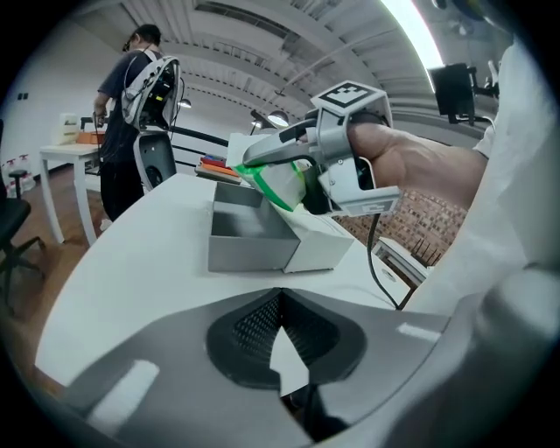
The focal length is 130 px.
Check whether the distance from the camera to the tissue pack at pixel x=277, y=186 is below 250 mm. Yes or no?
Yes.
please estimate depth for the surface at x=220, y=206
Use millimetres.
314 mm.
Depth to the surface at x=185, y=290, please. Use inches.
4.7 in.
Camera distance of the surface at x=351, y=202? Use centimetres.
10.7 cm.
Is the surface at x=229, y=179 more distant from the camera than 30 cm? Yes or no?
Yes.
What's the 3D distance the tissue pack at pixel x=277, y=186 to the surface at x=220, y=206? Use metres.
0.205 m.
